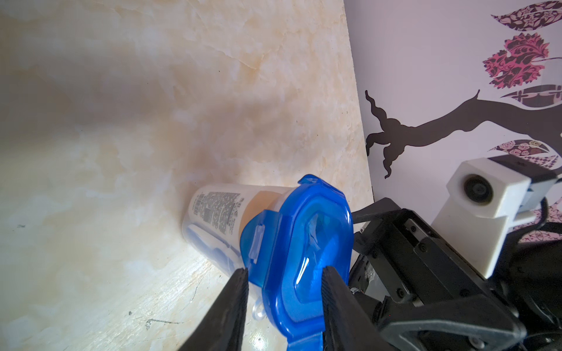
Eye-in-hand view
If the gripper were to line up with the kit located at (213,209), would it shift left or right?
Left.

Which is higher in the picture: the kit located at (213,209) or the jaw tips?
The kit located at (213,209).

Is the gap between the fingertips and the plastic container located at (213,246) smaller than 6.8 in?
Yep.

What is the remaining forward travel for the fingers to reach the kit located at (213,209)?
66 mm.

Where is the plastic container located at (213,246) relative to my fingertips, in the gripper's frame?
Left 54 mm, down 30 mm, forward 47 mm.

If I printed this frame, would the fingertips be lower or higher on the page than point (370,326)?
Higher.

